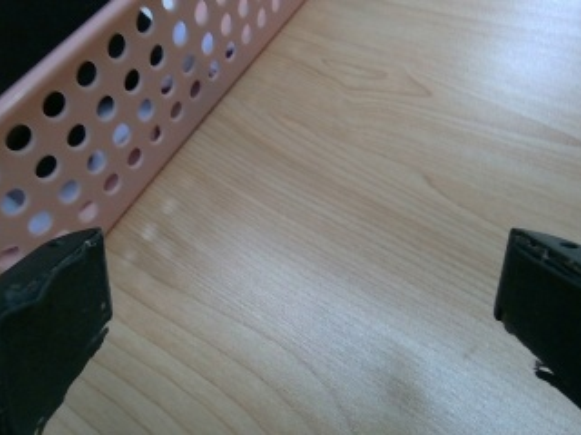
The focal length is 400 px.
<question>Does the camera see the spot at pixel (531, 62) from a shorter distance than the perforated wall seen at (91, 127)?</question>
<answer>No</answer>
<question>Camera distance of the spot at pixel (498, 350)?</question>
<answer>The distance from the camera to the spot at pixel (498, 350) comes out to 14.8 cm.</answer>
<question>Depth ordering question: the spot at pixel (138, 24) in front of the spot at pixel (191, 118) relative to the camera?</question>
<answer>Yes</answer>
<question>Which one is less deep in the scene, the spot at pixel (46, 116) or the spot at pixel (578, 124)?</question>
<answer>In this photo, of the spot at pixel (46, 116) and the spot at pixel (578, 124), the one closer to the camera is the spot at pixel (46, 116).</answer>
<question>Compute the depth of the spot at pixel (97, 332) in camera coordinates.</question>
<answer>From where the picture was taken, the spot at pixel (97, 332) is about 7.9 cm away.</answer>
